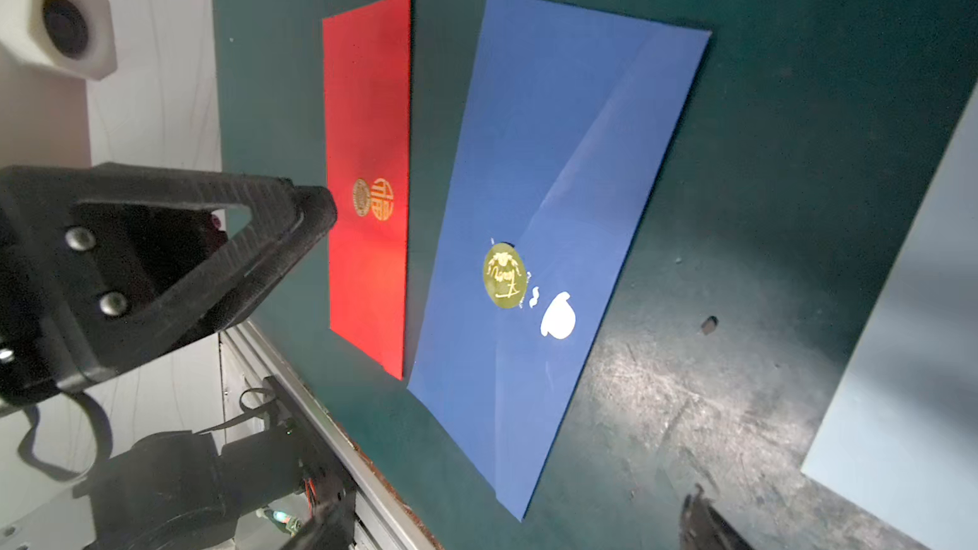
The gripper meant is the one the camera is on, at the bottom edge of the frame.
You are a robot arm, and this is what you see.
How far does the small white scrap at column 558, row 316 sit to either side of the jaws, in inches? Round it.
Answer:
It comes to 1 in to the right.
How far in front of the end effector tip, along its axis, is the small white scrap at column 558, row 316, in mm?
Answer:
Approx. 102 mm.
